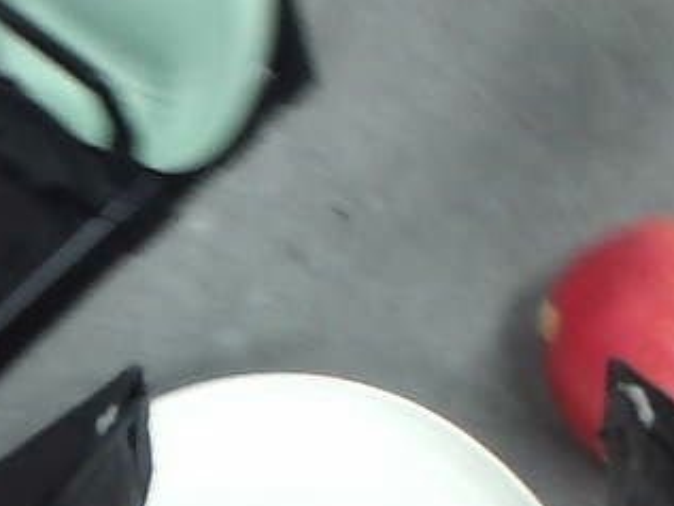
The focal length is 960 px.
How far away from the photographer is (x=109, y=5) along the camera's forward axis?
38.3cm

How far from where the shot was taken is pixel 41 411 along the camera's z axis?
1.179 ft

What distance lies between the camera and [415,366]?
1.145ft

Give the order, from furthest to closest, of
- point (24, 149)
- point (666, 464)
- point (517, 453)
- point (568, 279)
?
1. point (24, 149)
2. point (517, 453)
3. point (568, 279)
4. point (666, 464)

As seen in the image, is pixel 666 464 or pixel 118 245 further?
pixel 118 245

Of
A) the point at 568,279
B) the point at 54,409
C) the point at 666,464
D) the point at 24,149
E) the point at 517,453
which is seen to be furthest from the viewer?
the point at 24,149

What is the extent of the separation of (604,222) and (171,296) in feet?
0.548

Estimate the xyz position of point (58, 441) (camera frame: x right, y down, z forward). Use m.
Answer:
(-0.029, 0.020, 0.105)

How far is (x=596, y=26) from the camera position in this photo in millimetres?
403

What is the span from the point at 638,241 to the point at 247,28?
0.135 metres

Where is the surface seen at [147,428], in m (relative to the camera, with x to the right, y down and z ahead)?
(-0.022, 0.021, 0.119)

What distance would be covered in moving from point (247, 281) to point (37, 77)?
0.120 metres

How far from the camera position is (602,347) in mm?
279

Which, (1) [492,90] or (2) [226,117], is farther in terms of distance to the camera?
(1) [492,90]

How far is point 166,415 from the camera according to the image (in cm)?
32.0

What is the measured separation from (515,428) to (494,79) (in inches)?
5.77

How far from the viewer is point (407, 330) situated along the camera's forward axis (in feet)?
1.165

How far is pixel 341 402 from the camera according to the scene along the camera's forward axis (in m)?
0.321

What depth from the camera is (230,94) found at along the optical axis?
0.316 m

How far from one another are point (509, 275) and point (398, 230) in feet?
0.150

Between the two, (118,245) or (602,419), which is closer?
(602,419)

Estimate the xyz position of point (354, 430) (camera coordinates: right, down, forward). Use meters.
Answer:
(0.006, 0.057, 0.321)
